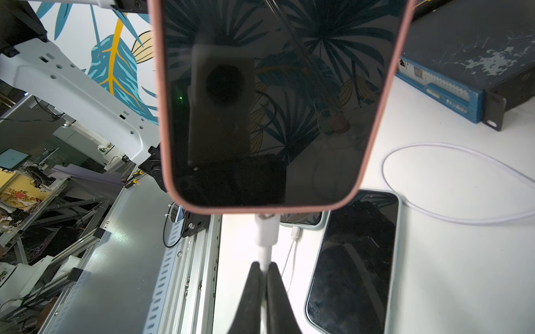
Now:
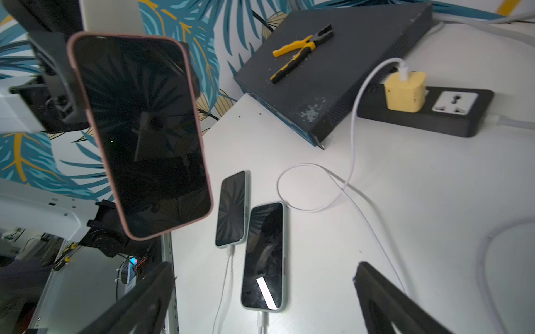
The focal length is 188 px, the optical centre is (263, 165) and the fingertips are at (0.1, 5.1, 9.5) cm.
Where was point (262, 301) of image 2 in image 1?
[341, 328]
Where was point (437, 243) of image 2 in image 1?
out of view
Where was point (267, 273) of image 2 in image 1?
[357, 291]
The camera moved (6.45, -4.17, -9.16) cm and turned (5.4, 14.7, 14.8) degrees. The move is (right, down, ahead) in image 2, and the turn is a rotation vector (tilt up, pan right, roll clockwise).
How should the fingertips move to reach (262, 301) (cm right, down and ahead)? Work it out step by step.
Same point in image 1: (341, 328)
Lens distortion: small
Without the rotation = (341, 328) rotated by (-5.4, -14.7, -14.8) degrees = (333, 323)
Parallax in x = 333 − 262 = 71 px
Pixels from centre = 333 − 263 = 70 px
Depth = (focal length × move right − pixels from centre × move ahead) ÷ parallax = (188 × 6.45 − 70 × (-9.16)) ÷ 71 = (1212.6 − (-641.2)) ÷ 71 = 1853.8 ÷ 71 = 26.1 cm
Right of the camera ≈ -0.1 cm
Down from the camera ≈ 17.7 cm
From the fingertips = (right, down, depth) − fingertips = (-0.1, 17.7, 26.1) − (0.1, 5.1, 9.5) = (-0.2, 12.6, 16.6) cm
Between the fingers? no
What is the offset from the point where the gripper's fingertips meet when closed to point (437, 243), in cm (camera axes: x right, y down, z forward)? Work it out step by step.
Same point in image 1: out of view, so can't triangulate
Depth by eye ≈ 20.8 cm
Right of the camera ≈ 19.4 cm
Down from the camera ≈ 8.2 cm
From the fingertips = (right, down, depth) − fingertips = (19.4, 8.2, 20.8) − (0.1, 5.1, 9.5) = (19.3, 3.1, 11.3) cm
Between the fingers? no
